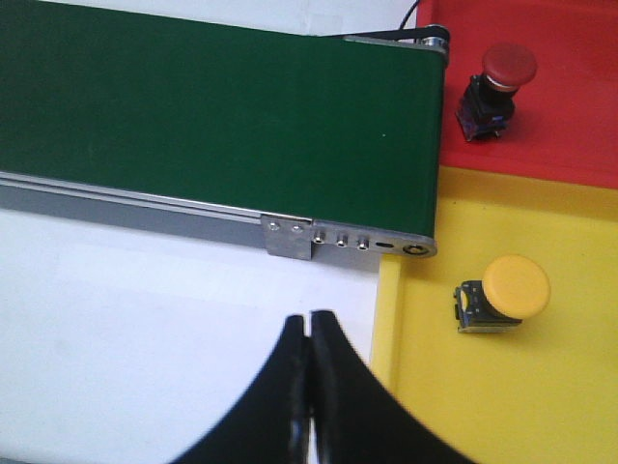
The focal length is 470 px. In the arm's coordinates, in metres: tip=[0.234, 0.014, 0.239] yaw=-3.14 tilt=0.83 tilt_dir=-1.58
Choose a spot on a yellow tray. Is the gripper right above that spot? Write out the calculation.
Yellow tray: at (526, 395)
Going straight down, the gripper lands at: (314, 424)
Offset right in the image ≈ 0.143 m
Offset up in the image ≈ 0.016 m
Image right, in the arm's axes = (cos(yaw), sin(yaw)) = (cos(-3.14), sin(-3.14)) = (-1.000, -0.002)
Image up, in the arm's axes = (-sin(yaw), cos(yaw)) = (0.002, -1.000)
Move = offset right · image right + offset up · image up = 0.143 · (-1.000, -0.002) + 0.016 · (0.002, -1.000) = (-0.143, -0.016) m
New position = tip + move = (0.234, 0.014) + (-0.143, -0.016) = (0.091, -0.002) m
Length of the move = √((-0.143)² + (-0.016)²) = 0.144 m
Lined up (within 0.02 m)? 0.144 ≥ 0.02, so no
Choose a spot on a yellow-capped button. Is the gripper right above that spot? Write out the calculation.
Yellow-capped button: at (516, 284)
Going straight down, the gripper lands at: (314, 424)
Offset right in the image ≈ 0.117 m
Offset up in the image ≈ 0.067 m
Image right, in the arm's axes = (cos(yaw), sin(yaw)) = (cos(-3.14), sin(-3.14)) = (-1.000, -0.002)
Image up, in the arm's axes = (-sin(yaw), cos(yaw)) = (0.002, -1.000)
Move = offset right · image right + offset up · image up = 0.117 · (-1.000, -0.002) + 0.067 · (0.002, -1.000) = (-0.117, -0.067) m
New position = tip + move = (0.234, 0.014) + (-0.117, -0.067) = (0.117, -0.053) m
Length of the move = √((-0.117)² + (-0.067)²) = 0.135 m
Lined up (within 0.02 m)? 0.135 ≥ 0.02, so no
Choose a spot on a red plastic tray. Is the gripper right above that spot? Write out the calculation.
Red plastic tray: at (561, 135)
Going straight down, the gripper lands at: (314, 424)
Offset right in the image ≈ 0.214 m
Offset up in the image ≈ 0.223 m
Image right, in the arm's axes = (cos(yaw), sin(yaw)) = (cos(-3.14), sin(-3.14)) = (-1.000, -0.002)
Image up, in the arm's axes = (-sin(yaw), cos(yaw)) = (0.002, -1.000)
Move = offset right · image right + offset up · image up = 0.214 · (-1.000, -0.002) + 0.223 · (0.002, -1.000) = (-0.214, -0.223) m
New position = tip + move = (0.234, 0.014) + (-0.214, -0.223) = (0.020, -0.209) m
Length of the move = √((-0.214)² + (-0.223)²) = 0.309 m
Lined up (within 0.02 m)? 0.309 ≥ 0.02, so no
